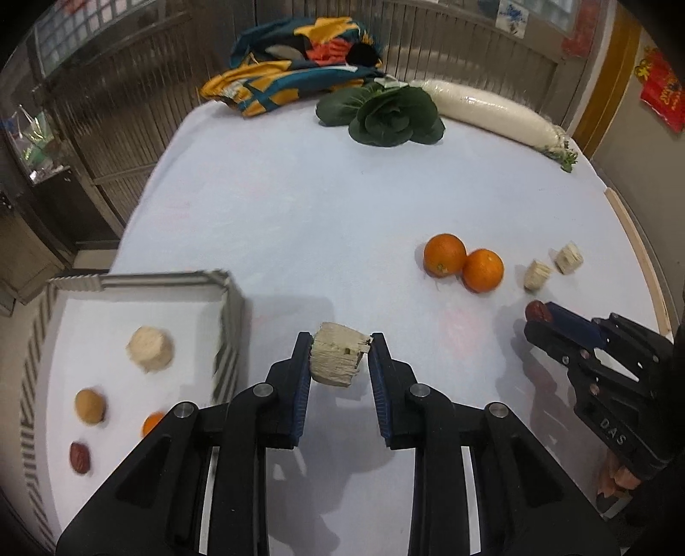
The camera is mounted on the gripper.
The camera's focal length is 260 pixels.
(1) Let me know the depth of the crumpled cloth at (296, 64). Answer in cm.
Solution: 30.1 centimetres
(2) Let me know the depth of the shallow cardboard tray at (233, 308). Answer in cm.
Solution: 15.4 centimetres
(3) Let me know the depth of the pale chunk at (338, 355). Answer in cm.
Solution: 10.5 centimetres
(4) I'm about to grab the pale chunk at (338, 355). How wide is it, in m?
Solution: 0.021 metres
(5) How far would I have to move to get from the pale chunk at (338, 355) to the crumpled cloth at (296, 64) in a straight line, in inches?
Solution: 16.4 inches
